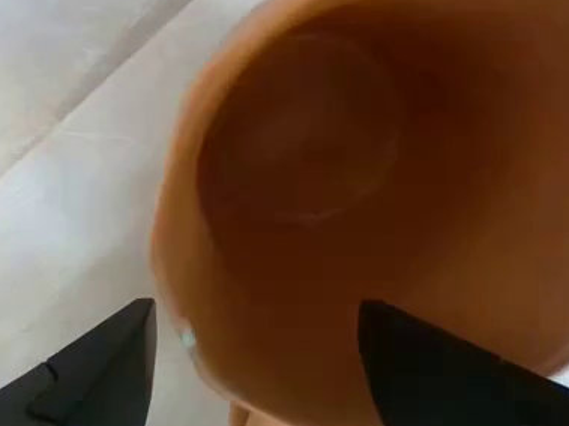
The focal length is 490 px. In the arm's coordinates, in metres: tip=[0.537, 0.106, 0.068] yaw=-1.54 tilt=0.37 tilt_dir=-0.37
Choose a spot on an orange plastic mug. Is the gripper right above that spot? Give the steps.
Orange plastic mug: pixel (425, 162)
Where the gripper would land: (266, 316)
Offset right in the image ≈ 0.056 m
Offset up in the image ≈ 0.040 m
Image right, in the arm's axes = (cos(yaw), sin(yaw)) = (cos(-1.54), sin(-1.54)) = (0.031, -1.000)
Image up, in the arm's axes = (-sin(yaw), cos(yaw)) = (1.000, 0.031)
Move = offset right × image right + offset up × image up = 0.056 × (0.031, -1.000) + 0.040 × (1.000, 0.031) = (0.042, -0.055) m
New position = tip + move = (0.537, 0.106) + (0.042, -0.055) = (0.579, 0.051) m
Distance to move = √(0.042² + (-0.055)²) = 0.069 m
Lined up (within 0.02 m)? 0.069 ≥ 0.02, so no
